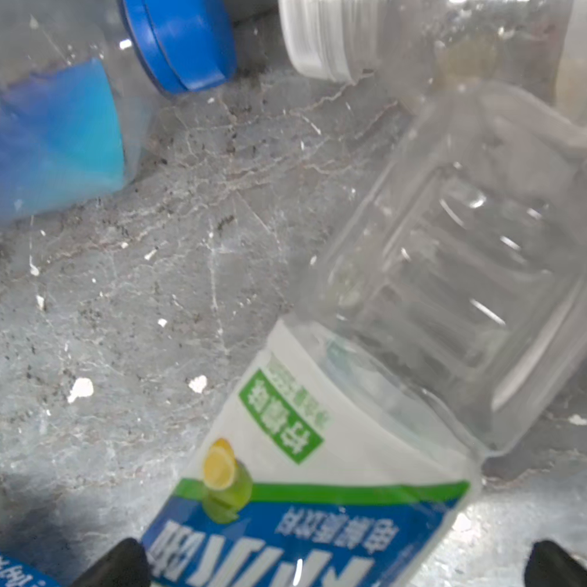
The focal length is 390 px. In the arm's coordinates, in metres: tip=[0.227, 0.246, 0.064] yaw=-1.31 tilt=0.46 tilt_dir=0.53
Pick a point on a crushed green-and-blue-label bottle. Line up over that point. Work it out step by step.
Crushed green-and-blue-label bottle: at (348, 466)
Where the gripper would land: (346, 556)
Gap right in the picture ~ 0.001 m
Gap up in the picture ~ 0.023 m
Picture right, in the arm's axes = (cos(yaw), sin(yaw)) = (cos(-1.31), sin(-1.31)) = (0.258, -0.966)
Picture up, in the arm's axes = (-sin(yaw), cos(yaw)) = (0.966, 0.258)
Move = gap right * picture right + gap up * picture up = 0.001 * (0.258, -0.966) + 0.023 * (0.966, 0.258) = (0.022, 0.005) m
Target = tip + move = (0.227, 0.246) + (0.022, 0.005) = (0.249, 0.251) m
Length of the move = sqrt(0.022**2 + 0.005**2) = 0.023 m
Lined up before moving (within 0.02 m)? 0.023 >= 0.02, so no
